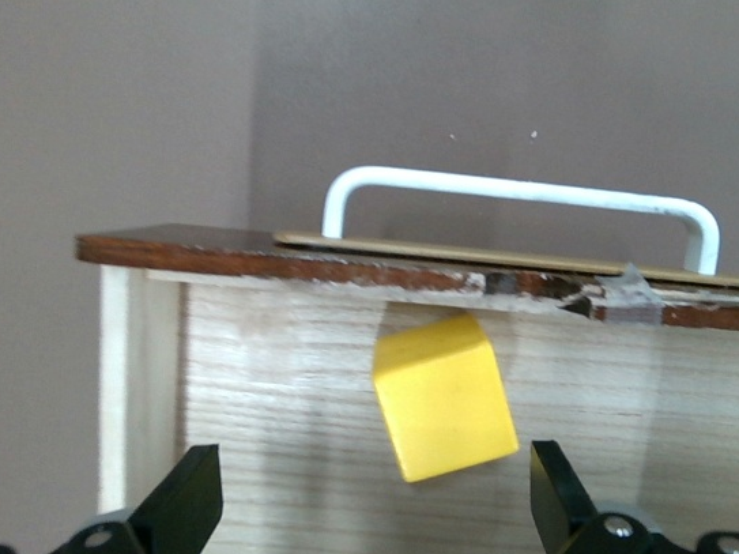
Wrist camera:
In the plane perpendicular to the gripper's axis, the tool must move to align with the block at (445, 399) by 25 millimetres to the right and 1 millimetre up.
The gripper's remaining advance to be level with the white handle at (516, 191) is 57 millimetres.
The TCP must translate sideways to align with the white handle at (516, 191), by 54 millimetres to the right.
